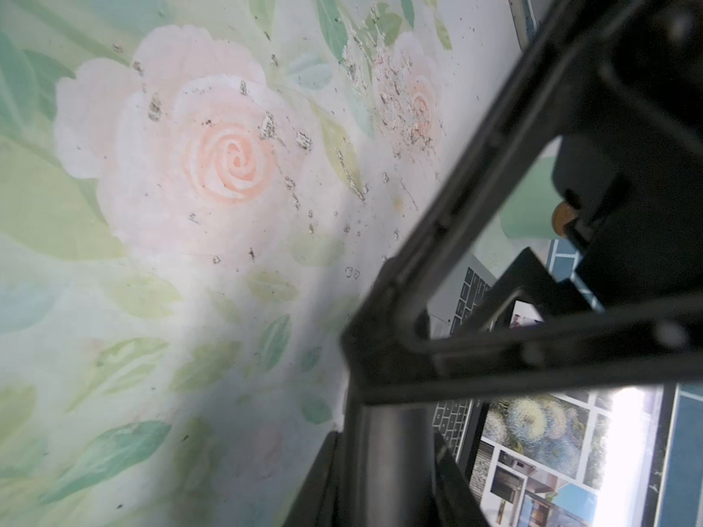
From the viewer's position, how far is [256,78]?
0.592 feet

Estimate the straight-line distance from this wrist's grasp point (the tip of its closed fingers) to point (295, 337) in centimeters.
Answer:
13.1

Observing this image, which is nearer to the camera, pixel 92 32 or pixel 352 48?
pixel 92 32

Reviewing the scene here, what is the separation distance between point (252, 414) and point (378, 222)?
0.17m

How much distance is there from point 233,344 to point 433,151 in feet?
0.81

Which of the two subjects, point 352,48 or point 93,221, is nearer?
point 93,221

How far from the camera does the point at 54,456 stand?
0.14 m

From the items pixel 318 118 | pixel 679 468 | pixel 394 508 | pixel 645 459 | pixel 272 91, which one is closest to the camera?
pixel 394 508

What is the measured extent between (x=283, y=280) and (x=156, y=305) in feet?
0.23

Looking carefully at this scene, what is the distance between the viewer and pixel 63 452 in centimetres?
14.2

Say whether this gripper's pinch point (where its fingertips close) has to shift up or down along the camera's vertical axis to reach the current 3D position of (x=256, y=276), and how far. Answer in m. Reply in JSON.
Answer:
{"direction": "up", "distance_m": 0.045}

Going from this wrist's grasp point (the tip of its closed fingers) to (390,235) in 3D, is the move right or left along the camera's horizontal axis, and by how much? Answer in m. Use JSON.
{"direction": "right", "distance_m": 0.029}

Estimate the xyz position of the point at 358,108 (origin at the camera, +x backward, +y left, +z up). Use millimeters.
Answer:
(-231, -6, 111)

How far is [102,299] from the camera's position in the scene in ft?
0.48

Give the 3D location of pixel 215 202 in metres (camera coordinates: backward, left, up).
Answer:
(-0.173, 0.075, 0.031)

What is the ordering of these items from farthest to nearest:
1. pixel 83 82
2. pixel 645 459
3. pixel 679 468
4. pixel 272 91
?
pixel 679 468
pixel 645 459
pixel 272 91
pixel 83 82

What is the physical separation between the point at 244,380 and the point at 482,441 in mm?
341

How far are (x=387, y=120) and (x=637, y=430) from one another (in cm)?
43.9

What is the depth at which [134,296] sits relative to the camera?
154 millimetres

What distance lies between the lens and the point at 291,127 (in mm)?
198

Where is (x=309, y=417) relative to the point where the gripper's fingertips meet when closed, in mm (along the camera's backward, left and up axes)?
(-137, 40, -59)

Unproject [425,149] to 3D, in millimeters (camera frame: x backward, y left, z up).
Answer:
(-292, -75, 105)

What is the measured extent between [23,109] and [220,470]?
0.19 m

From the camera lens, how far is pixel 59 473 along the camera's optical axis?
14.2 cm

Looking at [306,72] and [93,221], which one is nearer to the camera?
[93,221]

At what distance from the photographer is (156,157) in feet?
0.51

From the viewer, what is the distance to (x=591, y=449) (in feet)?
1.08
